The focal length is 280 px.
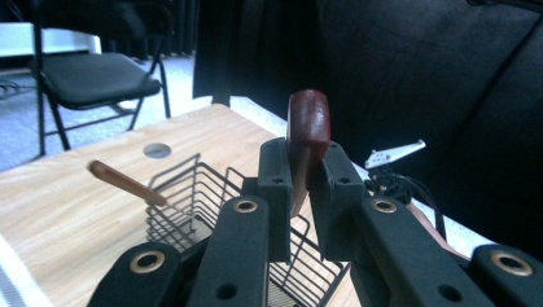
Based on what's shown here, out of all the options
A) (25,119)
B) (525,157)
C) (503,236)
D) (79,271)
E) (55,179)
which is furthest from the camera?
(25,119)

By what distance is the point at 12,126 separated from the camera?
1.437 metres

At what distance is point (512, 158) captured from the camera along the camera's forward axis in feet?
3.355

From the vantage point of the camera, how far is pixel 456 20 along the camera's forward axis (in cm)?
102.2

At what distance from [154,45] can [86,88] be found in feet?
4.479

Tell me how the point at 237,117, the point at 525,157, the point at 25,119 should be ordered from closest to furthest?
the point at 237,117 < the point at 525,157 < the point at 25,119

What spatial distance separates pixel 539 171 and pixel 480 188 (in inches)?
7.35

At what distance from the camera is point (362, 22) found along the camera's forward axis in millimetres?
1222

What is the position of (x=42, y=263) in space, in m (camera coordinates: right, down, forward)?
(-0.272, 0.131, 0.332)

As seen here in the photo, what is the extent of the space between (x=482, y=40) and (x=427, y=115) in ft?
1.039

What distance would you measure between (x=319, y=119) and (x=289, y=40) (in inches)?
58.35

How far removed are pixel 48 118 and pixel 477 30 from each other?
194.5cm

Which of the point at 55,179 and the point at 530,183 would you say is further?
the point at 530,183

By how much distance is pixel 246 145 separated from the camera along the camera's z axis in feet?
2.036

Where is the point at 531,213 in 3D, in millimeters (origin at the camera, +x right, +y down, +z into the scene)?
(964, 221, 1032)

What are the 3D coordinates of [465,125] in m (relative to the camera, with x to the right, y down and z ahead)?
(0.756, -0.111, 1.085)

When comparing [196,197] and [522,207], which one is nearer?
[196,197]

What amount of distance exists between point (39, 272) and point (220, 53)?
1379mm

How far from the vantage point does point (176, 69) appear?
232.5cm

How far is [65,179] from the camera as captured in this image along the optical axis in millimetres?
440

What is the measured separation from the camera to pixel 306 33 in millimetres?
1385

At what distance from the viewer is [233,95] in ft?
5.598

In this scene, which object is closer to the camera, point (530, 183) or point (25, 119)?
point (530, 183)
